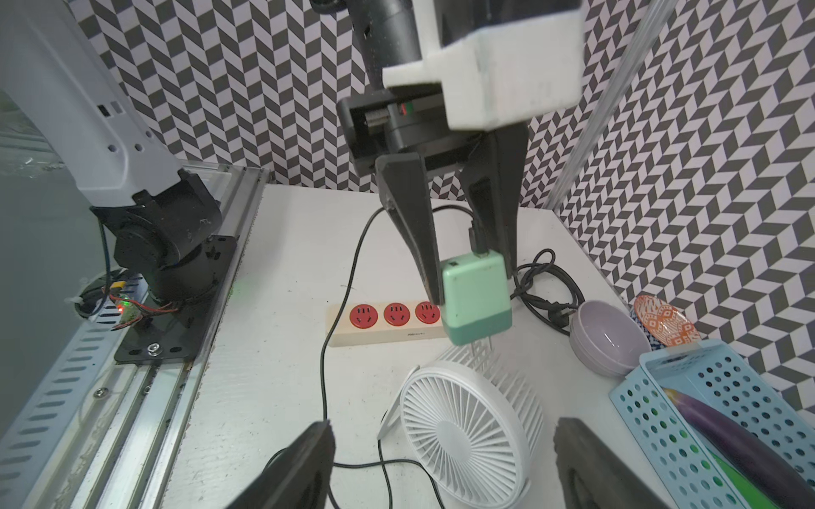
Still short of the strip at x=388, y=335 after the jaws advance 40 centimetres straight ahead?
nope
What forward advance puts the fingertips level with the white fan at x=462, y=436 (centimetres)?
About 9.3 centimetres along the axis.
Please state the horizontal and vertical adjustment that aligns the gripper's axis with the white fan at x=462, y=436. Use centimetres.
It's 2.8 centimetres right and 14.2 centimetres down in the gripper's frame.
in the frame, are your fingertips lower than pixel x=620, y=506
Nope.
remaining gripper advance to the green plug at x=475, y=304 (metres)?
0.071 metres.
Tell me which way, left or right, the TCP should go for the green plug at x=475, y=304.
From what I can see, right.
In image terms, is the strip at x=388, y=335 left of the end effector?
yep
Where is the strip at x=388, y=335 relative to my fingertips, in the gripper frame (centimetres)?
The hand-frame displacement from the fingertips to the strip at x=388, y=335 is 5.3 centimetres left, 16.8 centimetres down and 24.4 centimetres forward.
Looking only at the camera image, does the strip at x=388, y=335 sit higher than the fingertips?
Yep.
